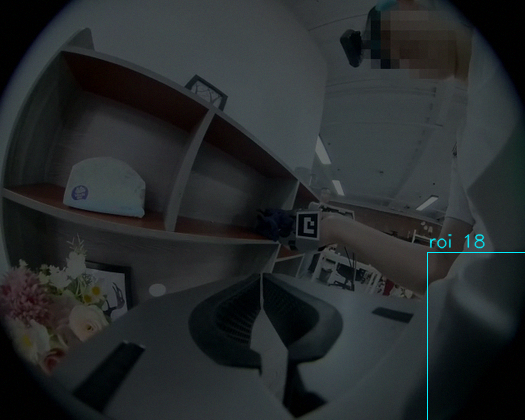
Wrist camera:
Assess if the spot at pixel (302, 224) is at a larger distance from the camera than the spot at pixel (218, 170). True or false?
False

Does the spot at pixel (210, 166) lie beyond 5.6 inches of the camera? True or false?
True

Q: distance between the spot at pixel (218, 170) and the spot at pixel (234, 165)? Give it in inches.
2.3

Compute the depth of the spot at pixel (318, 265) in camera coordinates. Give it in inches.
95.0

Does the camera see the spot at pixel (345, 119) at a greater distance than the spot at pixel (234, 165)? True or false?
True

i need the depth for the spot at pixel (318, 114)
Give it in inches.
27.9

